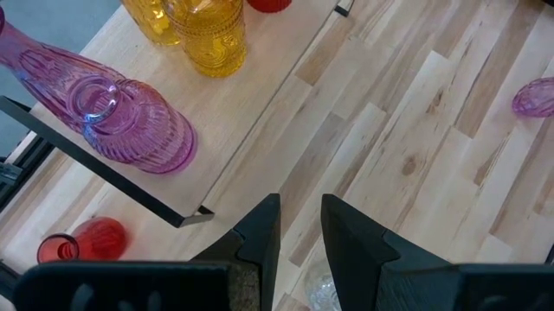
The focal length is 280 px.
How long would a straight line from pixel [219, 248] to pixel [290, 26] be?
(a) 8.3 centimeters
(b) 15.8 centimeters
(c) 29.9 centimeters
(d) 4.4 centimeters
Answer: (c) 29.9 centimeters
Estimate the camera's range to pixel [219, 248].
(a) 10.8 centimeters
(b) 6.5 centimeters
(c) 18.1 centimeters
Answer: (b) 6.5 centimeters
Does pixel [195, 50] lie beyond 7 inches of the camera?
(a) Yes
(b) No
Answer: (a) Yes
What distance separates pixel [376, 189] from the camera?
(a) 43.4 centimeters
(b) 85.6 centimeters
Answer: (a) 43.4 centimeters
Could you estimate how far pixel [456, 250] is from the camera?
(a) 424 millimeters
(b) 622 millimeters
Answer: (a) 424 millimeters
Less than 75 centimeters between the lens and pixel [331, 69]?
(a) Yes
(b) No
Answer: (a) Yes
